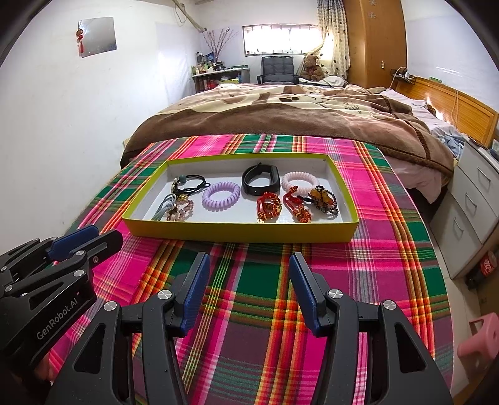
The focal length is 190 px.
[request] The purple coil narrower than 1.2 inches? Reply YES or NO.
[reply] NO
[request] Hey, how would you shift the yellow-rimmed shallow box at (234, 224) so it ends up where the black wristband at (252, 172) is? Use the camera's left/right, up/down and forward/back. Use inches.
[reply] 0.8 inches to the right, 2.8 inches up, 4.1 inches forward
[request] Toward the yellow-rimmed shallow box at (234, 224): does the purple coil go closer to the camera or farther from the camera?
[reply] closer
